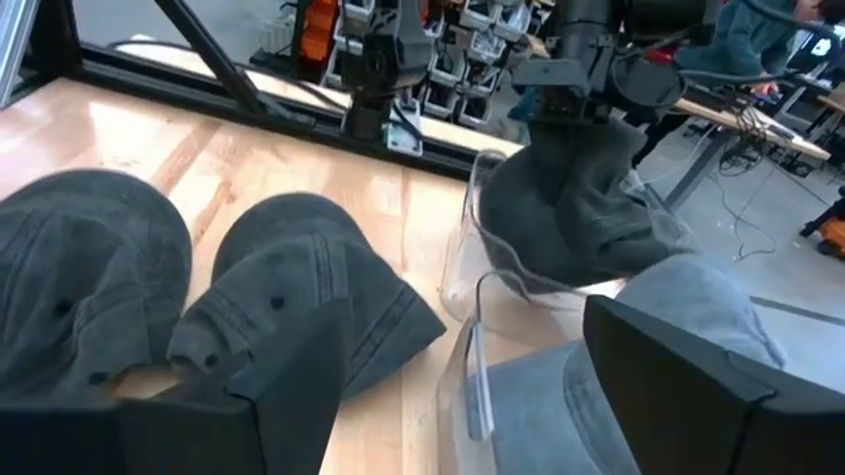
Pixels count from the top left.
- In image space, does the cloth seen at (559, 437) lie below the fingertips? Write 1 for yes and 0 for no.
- 1
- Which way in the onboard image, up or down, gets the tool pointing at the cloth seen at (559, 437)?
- down
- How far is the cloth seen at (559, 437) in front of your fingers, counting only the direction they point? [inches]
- ~4.0 inches
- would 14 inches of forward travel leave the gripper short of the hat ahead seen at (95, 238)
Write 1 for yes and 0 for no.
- 0
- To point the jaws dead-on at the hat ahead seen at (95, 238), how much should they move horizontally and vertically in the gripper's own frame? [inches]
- left by 8.7 inches / down by 1.5 inches
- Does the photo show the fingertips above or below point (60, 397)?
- above
